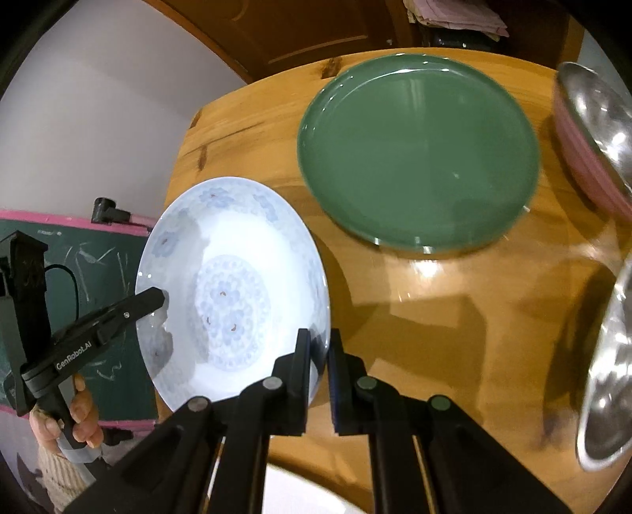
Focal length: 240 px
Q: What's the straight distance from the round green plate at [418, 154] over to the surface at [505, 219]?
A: 7.2 centimetres
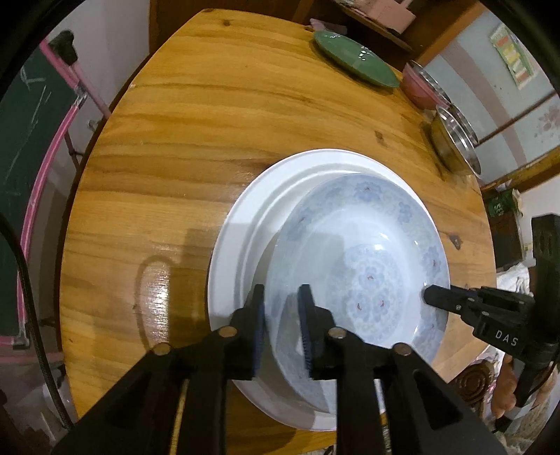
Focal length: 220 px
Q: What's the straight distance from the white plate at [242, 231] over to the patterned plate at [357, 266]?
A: 9.1 centimetres
